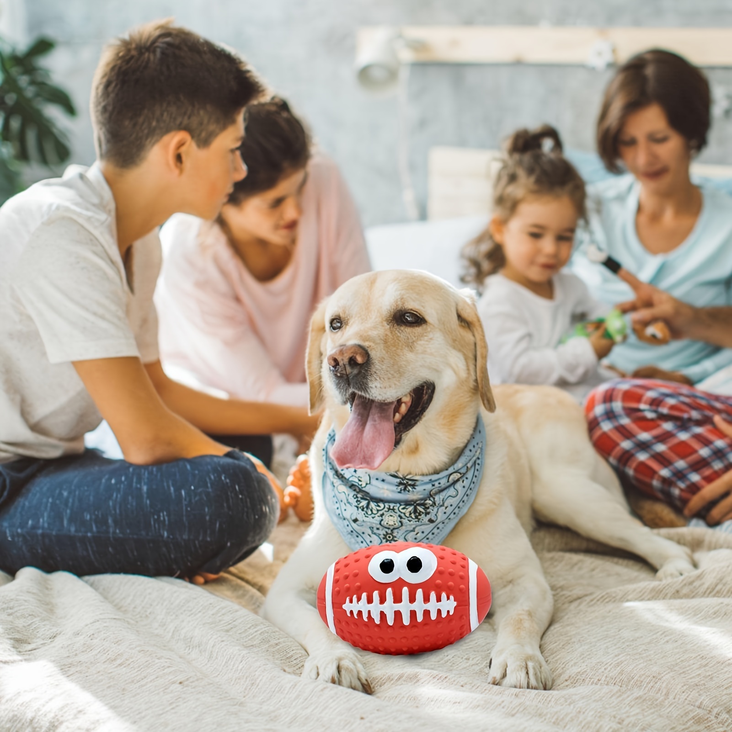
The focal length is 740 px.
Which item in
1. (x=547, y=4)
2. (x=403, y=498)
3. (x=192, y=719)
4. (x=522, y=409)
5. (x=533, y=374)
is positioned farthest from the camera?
(x=547, y=4)

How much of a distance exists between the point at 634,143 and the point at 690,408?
1.24m

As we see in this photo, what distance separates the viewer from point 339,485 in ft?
5.07

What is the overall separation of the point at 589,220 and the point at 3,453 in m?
2.35

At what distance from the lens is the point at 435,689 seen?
3.74 feet

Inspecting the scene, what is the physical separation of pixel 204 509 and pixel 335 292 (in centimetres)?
55

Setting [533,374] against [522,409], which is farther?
[533,374]

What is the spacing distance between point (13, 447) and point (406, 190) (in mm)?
3135

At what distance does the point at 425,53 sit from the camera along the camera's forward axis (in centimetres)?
416

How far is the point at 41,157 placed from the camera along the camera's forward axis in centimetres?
436

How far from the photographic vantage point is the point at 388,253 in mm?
3527

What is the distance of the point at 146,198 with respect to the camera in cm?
190

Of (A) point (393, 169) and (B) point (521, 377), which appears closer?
(B) point (521, 377)

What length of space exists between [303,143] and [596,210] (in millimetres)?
1329

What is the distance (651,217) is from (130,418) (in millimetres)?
2258

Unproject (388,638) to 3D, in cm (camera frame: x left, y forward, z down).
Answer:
(-4, 125, 46)

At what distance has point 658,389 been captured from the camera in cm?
212

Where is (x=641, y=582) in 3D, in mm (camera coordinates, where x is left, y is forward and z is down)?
(-600, 1613, 471)

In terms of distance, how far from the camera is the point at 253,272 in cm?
275

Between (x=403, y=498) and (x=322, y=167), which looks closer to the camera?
(x=403, y=498)

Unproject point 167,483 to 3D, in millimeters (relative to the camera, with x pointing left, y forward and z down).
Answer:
(443, 1649, 262)

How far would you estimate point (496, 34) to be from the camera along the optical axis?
397cm

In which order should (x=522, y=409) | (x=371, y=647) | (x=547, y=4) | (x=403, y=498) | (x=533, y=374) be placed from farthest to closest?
(x=547, y=4), (x=533, y=374), (x=522, y=409), (x=403, y=498), (x=371, y=647)
